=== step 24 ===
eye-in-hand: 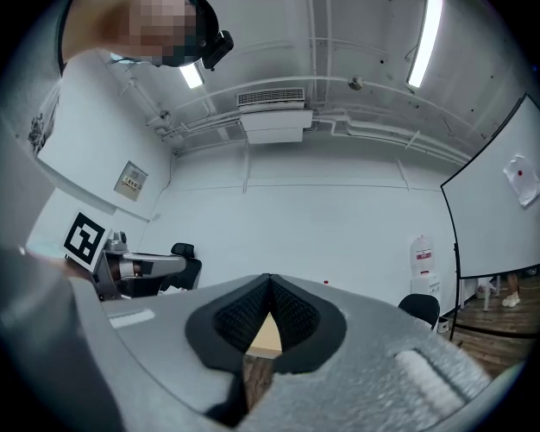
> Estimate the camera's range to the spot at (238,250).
152 cm, roughly.
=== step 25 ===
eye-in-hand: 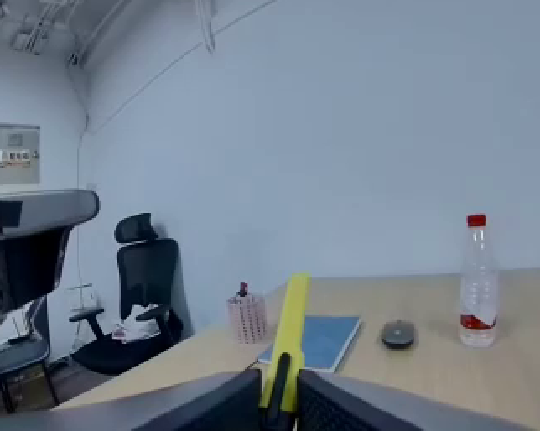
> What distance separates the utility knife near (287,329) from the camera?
The utility knife near (287,329) sits about 12 cm away.
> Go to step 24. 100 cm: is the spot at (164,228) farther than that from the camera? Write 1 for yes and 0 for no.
1
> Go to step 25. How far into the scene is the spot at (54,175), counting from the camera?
I'd say 189 cm.
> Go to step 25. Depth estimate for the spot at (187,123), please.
138 cm.
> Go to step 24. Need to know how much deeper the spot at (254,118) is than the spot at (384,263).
Around 25 cm deeper.
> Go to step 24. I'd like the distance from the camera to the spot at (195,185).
About 199 cm.
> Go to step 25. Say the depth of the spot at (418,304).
Estimated at 55 cm.
